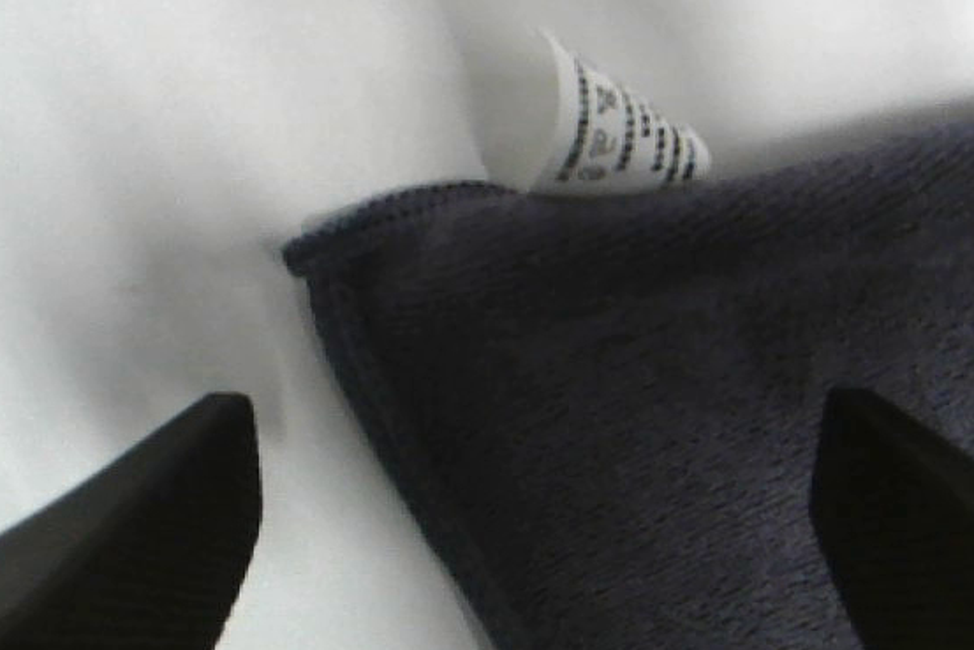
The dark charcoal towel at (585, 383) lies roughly 2.1 centimetres from the fingertips.
